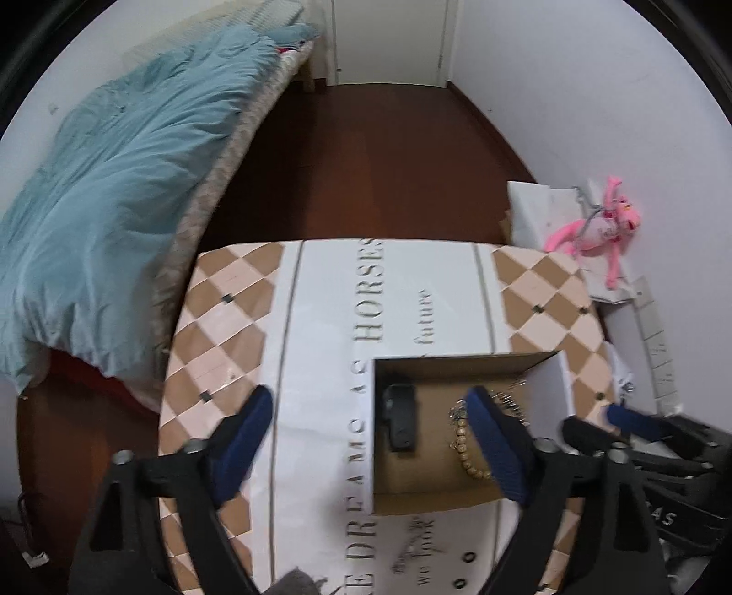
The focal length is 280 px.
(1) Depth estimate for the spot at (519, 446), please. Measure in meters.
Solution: 0.075
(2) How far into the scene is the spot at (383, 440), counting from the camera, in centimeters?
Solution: 24.3
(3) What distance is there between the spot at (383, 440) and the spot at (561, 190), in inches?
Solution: 38.0
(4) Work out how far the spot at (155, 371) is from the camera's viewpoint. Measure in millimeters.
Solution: 301
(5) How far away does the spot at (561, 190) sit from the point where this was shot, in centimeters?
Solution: 72.5
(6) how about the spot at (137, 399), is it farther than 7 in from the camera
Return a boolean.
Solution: True
